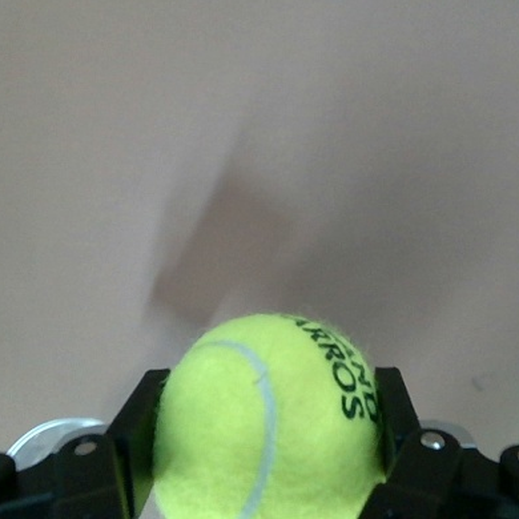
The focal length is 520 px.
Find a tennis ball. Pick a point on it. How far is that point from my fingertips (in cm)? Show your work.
Where the fingertips would meet: pixel (272, 389), depth ≈ 16.4 cm
Tennis ball: pixel (269, 426), depth ≈ 11.8 cm
Ahead = object depth − fingertip depth = 11.8 − 16.4 = -4.6 cm
Right of the fingertips ≈ 0.2 cm
Down from the fingertips ≈ -0.8 cm
Total distance = √(ahead² + right² + down²) = √((-4.6)² + 0.2² + (-0.8)²) = 4.7 cm
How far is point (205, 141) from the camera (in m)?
0.460
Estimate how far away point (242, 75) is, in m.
0.428
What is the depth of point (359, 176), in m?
0.447
